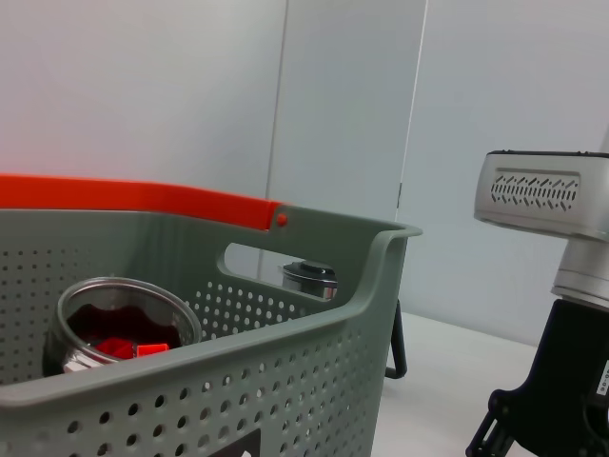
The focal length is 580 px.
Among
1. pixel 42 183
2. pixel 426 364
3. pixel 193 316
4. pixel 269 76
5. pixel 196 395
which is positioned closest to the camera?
pixel 196 395

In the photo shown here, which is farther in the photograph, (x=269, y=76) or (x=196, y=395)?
(x=269, y=76)

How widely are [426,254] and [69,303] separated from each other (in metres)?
0.728

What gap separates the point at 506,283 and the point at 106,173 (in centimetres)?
64.0

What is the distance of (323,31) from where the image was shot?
688 millimetres

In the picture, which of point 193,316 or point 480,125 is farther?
point 480,125

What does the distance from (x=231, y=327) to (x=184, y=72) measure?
23.3 cm

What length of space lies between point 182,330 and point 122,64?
0.806 feet

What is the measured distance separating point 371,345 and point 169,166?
28.6 cm

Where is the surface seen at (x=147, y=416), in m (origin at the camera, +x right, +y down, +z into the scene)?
(-0.049, 0.060, 0.190)

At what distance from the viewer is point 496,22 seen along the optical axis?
875mm

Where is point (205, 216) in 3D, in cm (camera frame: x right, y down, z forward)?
(-7.6, -1.3, 46.8)

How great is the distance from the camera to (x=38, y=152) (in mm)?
420

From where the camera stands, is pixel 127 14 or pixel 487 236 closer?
pixel 127 14

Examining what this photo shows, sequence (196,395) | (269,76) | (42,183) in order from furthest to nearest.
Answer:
(269,76)
(42,183)
(196,395)

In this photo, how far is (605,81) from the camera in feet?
2.617

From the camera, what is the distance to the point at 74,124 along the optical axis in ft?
1.445

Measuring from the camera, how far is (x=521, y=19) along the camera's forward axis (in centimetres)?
85.5

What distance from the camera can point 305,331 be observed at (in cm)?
24.3

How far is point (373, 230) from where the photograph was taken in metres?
0.373

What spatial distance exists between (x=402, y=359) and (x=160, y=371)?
43.3 centimetres

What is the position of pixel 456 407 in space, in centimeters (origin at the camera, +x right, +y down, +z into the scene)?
(15.7, 17.5, 58.3)

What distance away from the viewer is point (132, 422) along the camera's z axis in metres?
0.186
